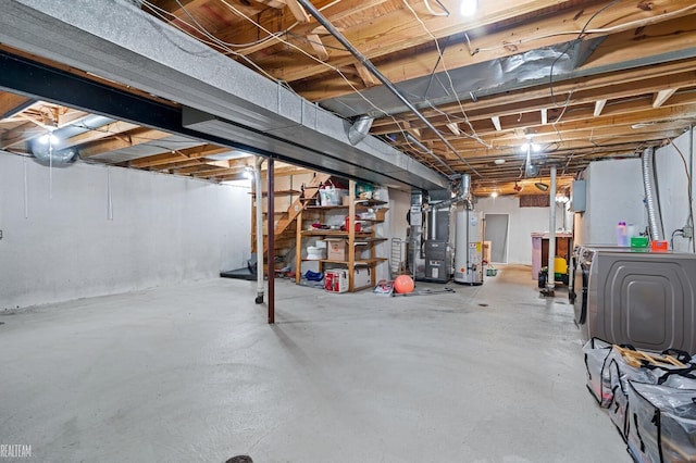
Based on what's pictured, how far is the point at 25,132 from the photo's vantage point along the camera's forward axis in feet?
11.9

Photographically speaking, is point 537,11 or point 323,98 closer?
point 537,11

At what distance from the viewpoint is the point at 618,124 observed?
3289 millimetres

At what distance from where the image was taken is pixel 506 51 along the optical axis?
1937 mm

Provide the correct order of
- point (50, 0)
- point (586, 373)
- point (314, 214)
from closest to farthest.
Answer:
point (50, 0) → point (586, 373) → point (314, 214)

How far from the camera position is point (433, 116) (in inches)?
125

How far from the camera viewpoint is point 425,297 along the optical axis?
17.2 feet

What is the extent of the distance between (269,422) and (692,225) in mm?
4059

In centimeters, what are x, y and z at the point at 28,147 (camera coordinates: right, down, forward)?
(-439, -116, 433)

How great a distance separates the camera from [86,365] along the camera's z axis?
100 inches

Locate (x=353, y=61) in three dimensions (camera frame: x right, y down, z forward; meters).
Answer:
(0.04, -1.12, 2.07)

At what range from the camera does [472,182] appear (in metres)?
7.45

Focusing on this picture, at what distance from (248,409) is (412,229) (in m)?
5.31

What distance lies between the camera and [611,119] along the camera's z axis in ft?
11.0

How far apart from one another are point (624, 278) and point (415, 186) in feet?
12.9

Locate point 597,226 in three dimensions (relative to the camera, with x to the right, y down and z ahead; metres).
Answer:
(3.53, -0.07, 4.45)

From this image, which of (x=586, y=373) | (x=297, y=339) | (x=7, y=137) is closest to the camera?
(x=586, y=373)

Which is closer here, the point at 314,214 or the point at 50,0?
the point at 50,0

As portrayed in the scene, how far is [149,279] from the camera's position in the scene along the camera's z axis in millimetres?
5844

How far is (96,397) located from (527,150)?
5145 mm

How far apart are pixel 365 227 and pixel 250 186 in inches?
126

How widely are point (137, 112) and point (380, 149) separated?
2.38 meters

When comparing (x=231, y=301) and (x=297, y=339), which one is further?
(x=231, y=301)
